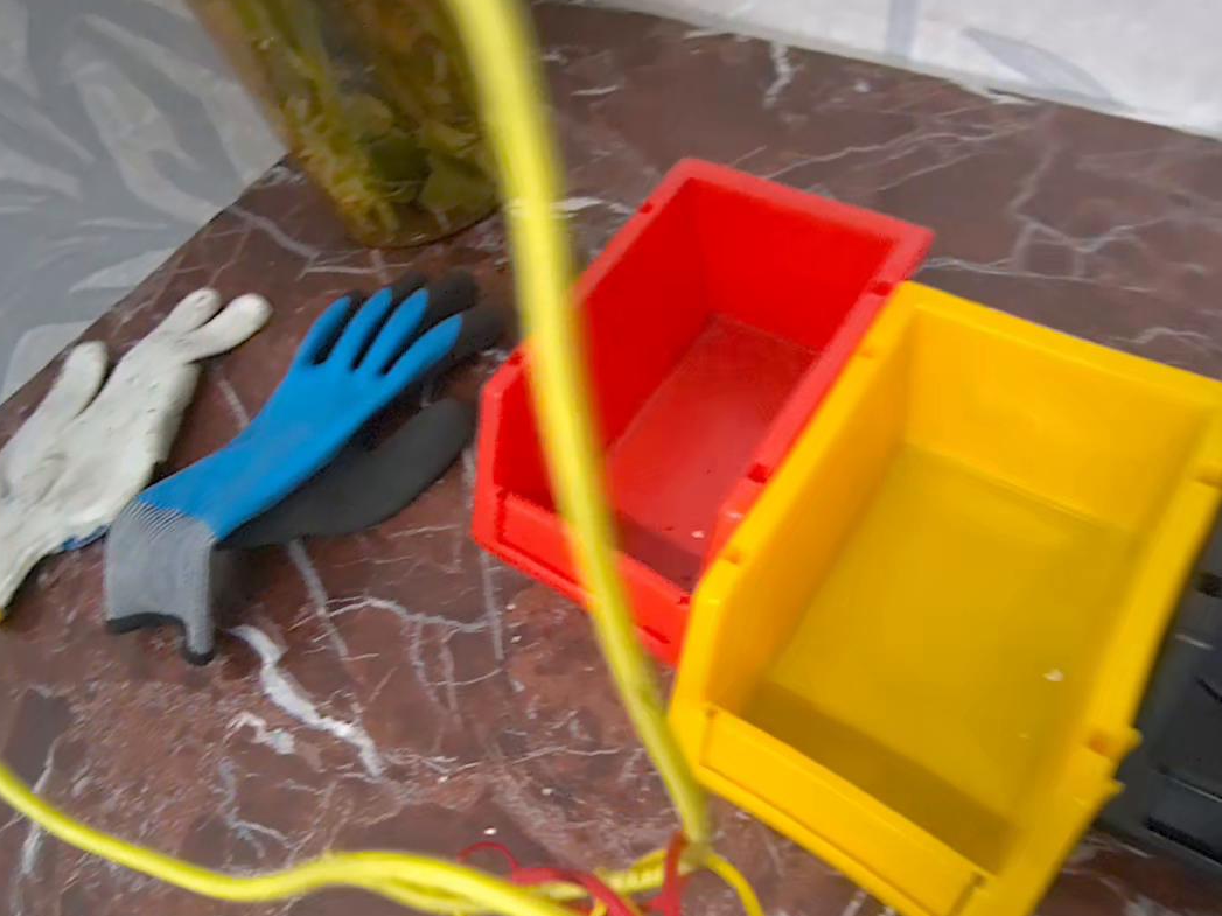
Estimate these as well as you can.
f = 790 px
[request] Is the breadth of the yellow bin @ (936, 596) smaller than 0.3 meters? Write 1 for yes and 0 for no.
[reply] 1
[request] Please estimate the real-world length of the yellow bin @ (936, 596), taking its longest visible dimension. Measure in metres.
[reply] 0.183
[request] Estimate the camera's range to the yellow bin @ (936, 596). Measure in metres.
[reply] 0.316
